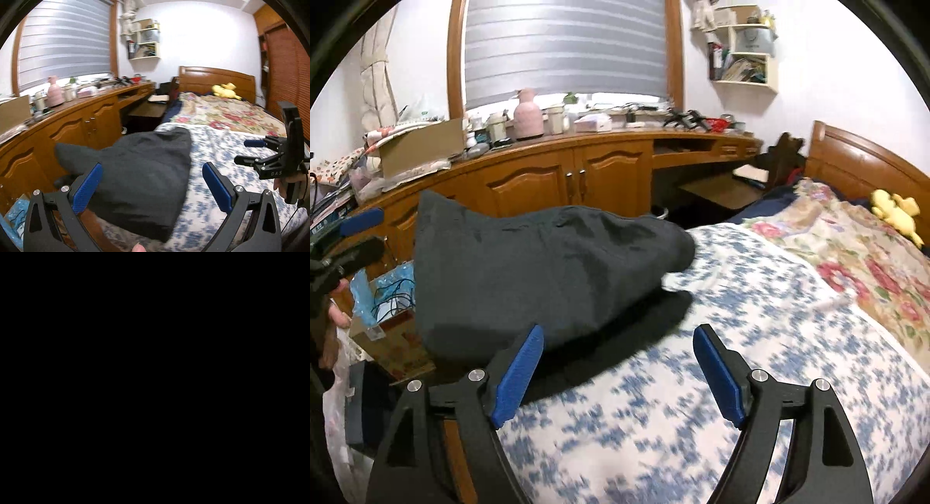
The estimated distance from the surface at (760, 141) to the blue-flowered sheet @ (775, 330) is 69 in.
The range from the camera to the surface at (733, 190) is 44 in.
The direct distance between the surface at (708, 282) and the surface at (630, 70) works out to 56 in.
The blue-flowered sheet @ (775, 330) is at a depth of 12 in.
